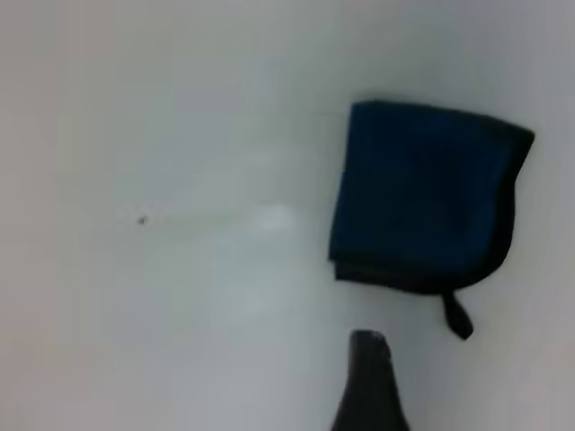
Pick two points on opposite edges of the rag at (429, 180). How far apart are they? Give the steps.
True size ≈ 12.2 cm
Endpoints: (405, 291), (446, 108)
Apparent size = √((446 − 405)² + (291 − 108)²) = 188 px
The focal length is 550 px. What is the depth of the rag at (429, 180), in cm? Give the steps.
Distance from the camera = focal length × true size ÷ apparent size = 550 × 12.2 ÷ 188 = 35.7 cm
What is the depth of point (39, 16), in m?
0.331
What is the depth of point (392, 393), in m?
0.095
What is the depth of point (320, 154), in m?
0.352
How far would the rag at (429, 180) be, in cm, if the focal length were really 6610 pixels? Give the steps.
Distance from the camera = focal length × true size ÷ apparent size = 6610 × 12.2 ÷ 188 = 428.9 cm
